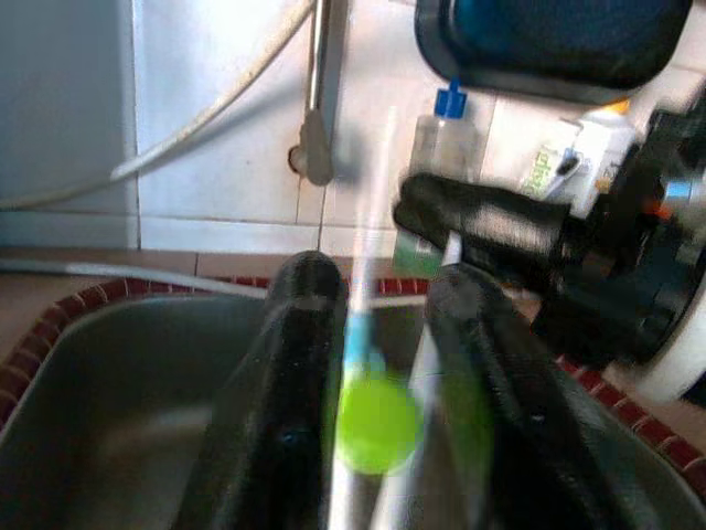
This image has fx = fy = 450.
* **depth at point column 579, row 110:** 21.3 inches
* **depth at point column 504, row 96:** 20.9 inches
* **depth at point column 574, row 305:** 5.9 inches
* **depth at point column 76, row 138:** 16.1 inches
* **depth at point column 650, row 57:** 18.2 inches
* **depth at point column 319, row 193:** 19.7 inches
